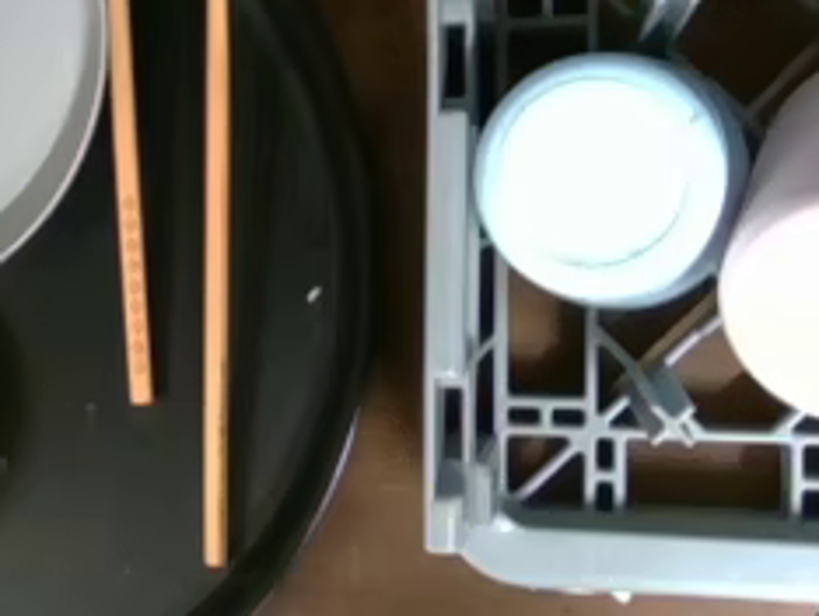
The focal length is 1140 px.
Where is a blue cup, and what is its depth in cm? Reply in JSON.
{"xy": [607, 176], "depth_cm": 26.3}
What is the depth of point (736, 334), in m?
0.259
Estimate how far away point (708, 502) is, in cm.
35.6
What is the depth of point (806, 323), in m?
0.249
